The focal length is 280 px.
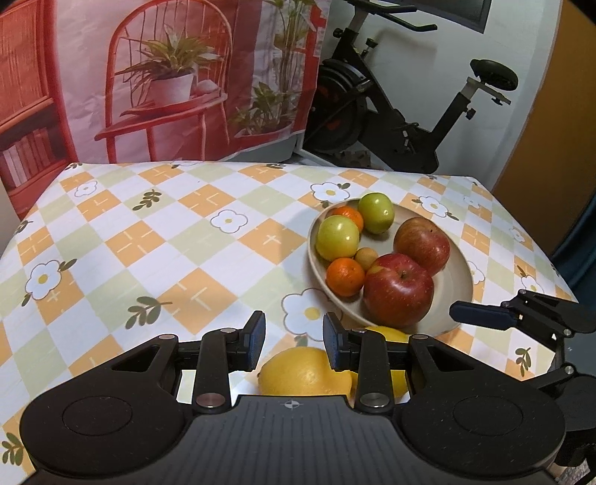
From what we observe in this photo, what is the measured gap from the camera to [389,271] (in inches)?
8.58

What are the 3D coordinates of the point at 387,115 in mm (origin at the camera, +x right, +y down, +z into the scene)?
(421, -610, 1084)

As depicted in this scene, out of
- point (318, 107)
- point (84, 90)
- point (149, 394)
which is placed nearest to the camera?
point (149, 394)

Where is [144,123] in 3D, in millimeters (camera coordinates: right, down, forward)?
(-411, -356, 634)

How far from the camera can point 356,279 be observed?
0.249 meters

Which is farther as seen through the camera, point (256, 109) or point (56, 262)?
point (256, 109)

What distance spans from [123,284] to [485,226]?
0.540m

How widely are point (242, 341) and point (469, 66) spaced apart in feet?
4.864

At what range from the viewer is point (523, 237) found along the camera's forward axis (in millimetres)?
410

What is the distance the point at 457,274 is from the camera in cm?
29.0

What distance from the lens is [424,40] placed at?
0.958 meters

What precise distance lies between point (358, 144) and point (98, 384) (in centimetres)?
141.9

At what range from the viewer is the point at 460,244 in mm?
356

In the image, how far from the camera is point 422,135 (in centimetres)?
103.4

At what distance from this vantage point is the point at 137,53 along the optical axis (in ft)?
1.579

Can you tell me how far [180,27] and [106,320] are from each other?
741mm

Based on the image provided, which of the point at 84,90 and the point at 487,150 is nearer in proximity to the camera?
the point at 84,90

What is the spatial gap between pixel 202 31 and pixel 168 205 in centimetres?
62.2

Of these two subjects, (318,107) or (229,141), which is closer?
(229,141)

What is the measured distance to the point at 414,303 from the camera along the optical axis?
0.205m

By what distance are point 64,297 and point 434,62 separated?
5.112ft

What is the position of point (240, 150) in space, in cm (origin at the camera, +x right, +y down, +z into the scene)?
(-20.3, -39.5, 102.5)

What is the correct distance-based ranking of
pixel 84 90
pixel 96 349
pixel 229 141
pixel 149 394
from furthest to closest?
pixel 229 141
pixel 84 90
pixel 96 349
pixel 149 394
